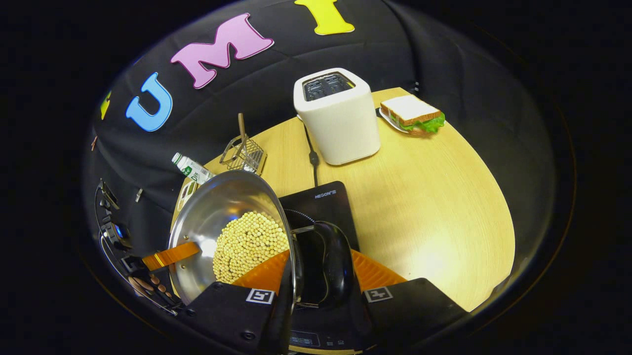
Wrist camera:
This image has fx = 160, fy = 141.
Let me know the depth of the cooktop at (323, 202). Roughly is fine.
237 millimetres
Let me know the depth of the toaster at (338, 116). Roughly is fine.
215 millimetres
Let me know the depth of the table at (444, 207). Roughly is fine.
192 millimetres
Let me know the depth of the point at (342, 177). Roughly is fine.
309 millimetres
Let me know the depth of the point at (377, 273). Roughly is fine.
84 millimetres
